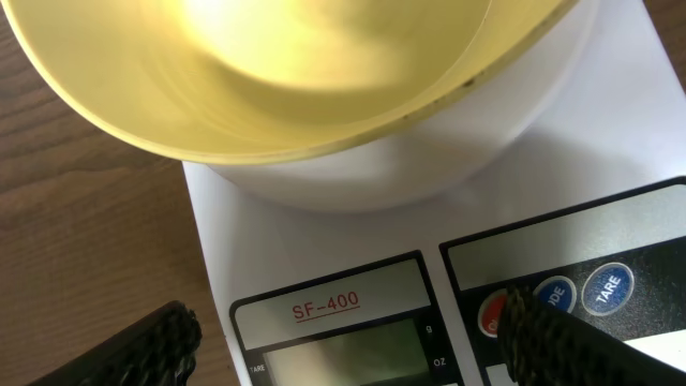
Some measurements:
<question>Tool tip moves 10 mm along its heading. Still short of the white scale near (x=611, y=118) afterwards?</question>
<answer>Yes.</answer>
<question>Sideways adjustment for the pale yellow-green bowl near (x=289, y=87)? I need it in mm.</question>
<answer>15 mm left.</answer>
<question>Tell me which way, left or right, the TCP should go for the white scale near (x=611, y=118).</question>
<answer>Right.</answer>
<question>Range to the pale yellow-green bowl near (x=289, y=87)? I need it in mm.</question>
<answer>100 mm.</answer>
<question>how far is the white scale near (x=611, y=118) off the gripper line vertically in the hand cam
I need it in mm.</question>
<answer>49 mm up.</answer>
